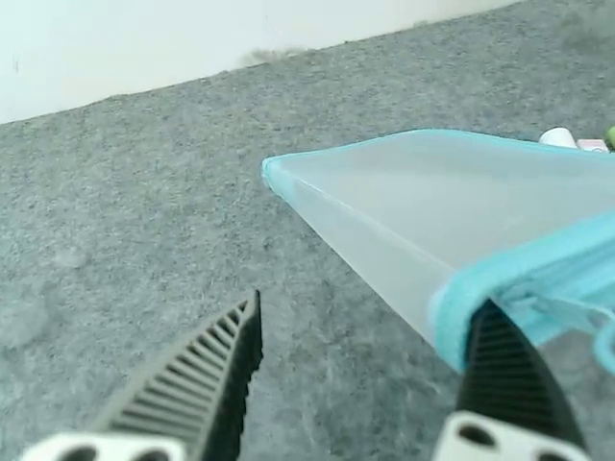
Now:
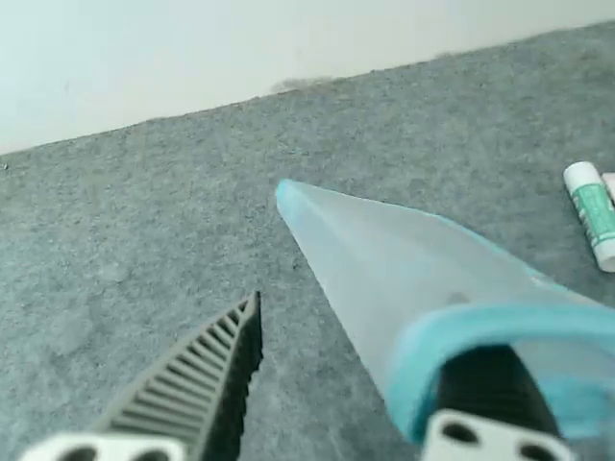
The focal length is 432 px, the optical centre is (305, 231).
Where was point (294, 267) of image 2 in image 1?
[265, 246]
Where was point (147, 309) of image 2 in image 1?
[108, 296]
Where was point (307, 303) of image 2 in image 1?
[280, 284]
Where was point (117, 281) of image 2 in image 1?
[75, 267]
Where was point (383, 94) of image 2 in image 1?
[358, 65]
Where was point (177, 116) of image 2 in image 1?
[140, 93]
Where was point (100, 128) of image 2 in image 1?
[58, 107]
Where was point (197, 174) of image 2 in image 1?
[162, 152]
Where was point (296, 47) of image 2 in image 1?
[265, 17]
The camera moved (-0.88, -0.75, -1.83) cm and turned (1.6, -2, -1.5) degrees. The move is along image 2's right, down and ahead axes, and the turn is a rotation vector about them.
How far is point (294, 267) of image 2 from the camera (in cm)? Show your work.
In image 1: (265, 246)
Lens distortion: small
Without the rotation = (265, 246) rotated by (-1.6, 2, 1.5) degrees = (280, 257)
Shift in x = 280 - 294 = -14 px
Pixels from centre = 280 - 305 = -25 px
Depth = (focal length · move right - pixels from centre · move ahead) / shift = (432 · (-0.88) - (-25) · (-1.83)) / (-14) = (-380.16 - 45.75) / (-14) = -425.91 / (-14) = 30.4 cm
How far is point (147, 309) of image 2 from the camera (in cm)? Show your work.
In image 1: (108, 296)
Lens distortion: small
Without the rotation = (108, 296) rotated by (-1.6, 2, 1.5) degrees = (123, 302)
Shift in x = 123 - 147 = -24 px
Pixels from centre = 123 - 305 = -182 px
Depth = (focal length · move right - pixels from centre · move ahead) / shift = (432 · (-0.88) - (-182) · (-1.83)) / (-24) = (-380.16 - 333.06) / (-24) = -713.22 / (-24) = 29.7 cm
